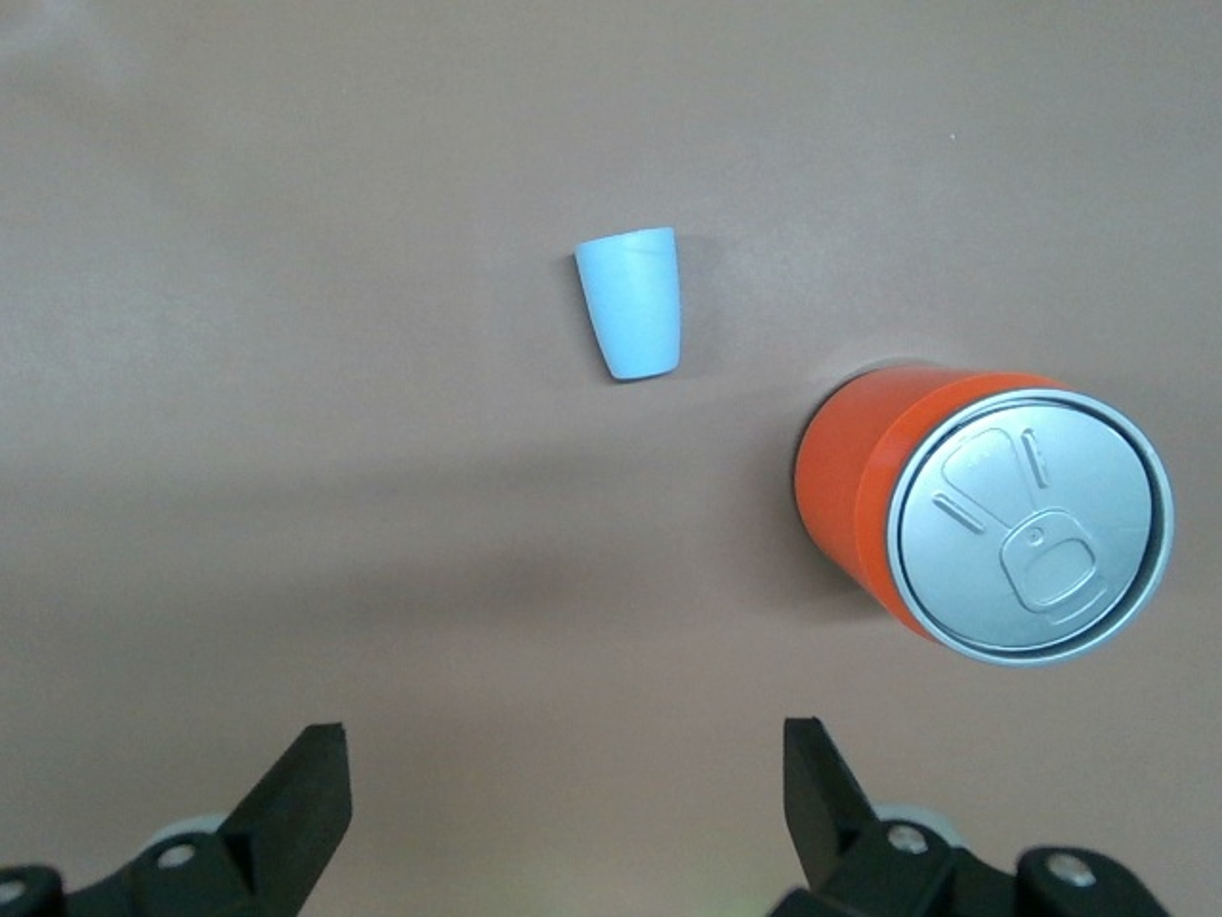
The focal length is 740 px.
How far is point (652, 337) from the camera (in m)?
0.554
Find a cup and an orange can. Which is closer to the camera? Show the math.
Cup: pixel (634, 302), depth ≈ 54.5 cm
Orange can: pixel (984, 514), depth ≈ 42.4 cm
Compare the depths: 42.4 < 54.5
Answer: orange can
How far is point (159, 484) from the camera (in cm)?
63.7
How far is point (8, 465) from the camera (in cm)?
63.8
